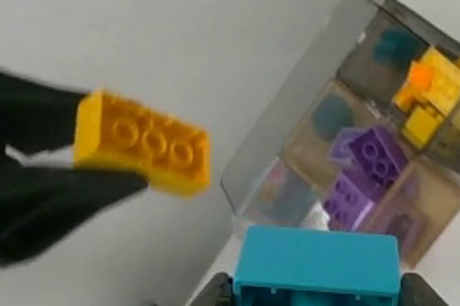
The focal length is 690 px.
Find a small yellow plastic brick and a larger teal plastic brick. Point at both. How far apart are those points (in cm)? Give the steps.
Small yellow plastic brick: at (121, 135), depth ≈ 31.4 cm
Larger teal plastic brick: at (315, 292), depth ≈ 13.5 cm
Offset in the image plane ≈ 10.1 cm
Depth offset = 31.4 - 13.5 = 17.9 cm
Total distance = √(offset in the image plane² + depth offset²) = √(10.1² + 17.9²) = 20.6 cm
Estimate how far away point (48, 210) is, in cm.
31.9
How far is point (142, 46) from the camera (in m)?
0.712
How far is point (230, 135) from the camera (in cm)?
78.8
